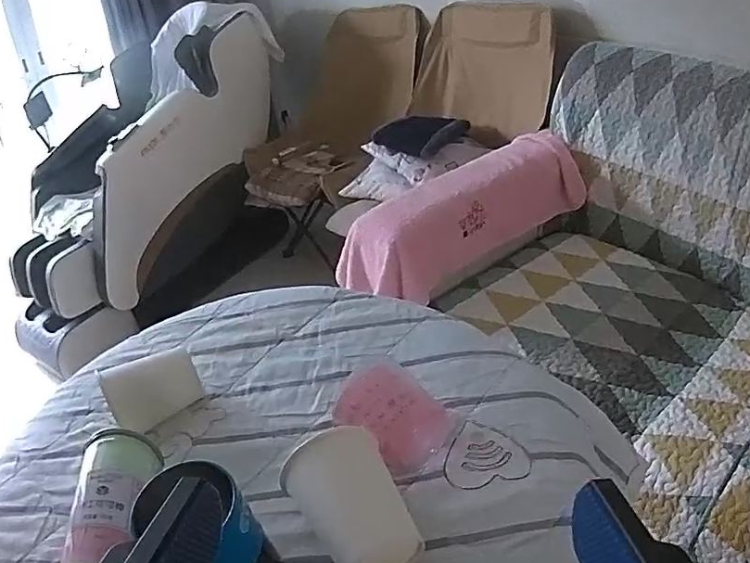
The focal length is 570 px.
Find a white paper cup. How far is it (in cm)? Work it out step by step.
Pixel: (339, 481)
Edges: (317, 534), (391, 479)
Span in pixels = √((391 − 317)² + (534 − 479)²) = 92 px
Real span ≈ 5.8 cm
Depth = focal length × real span ÷ span in pixels = 570 × 5.8 ÷ 92 = 35.9 cm
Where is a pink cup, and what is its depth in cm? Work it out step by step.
Pixel: (381, 398)
Edges: (350, 379), (434, 454)
Span in pixels = √((434 − 350)² + (454 − 379)²) = 113 px
Real span ≈ 8.2 cm
Depth = focal length × real span ÷ span in pixels = 570 × 8.2 ÷ 113 = 41.4 cm
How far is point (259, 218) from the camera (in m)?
2.25
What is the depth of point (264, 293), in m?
0.66
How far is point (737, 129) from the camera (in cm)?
97.6
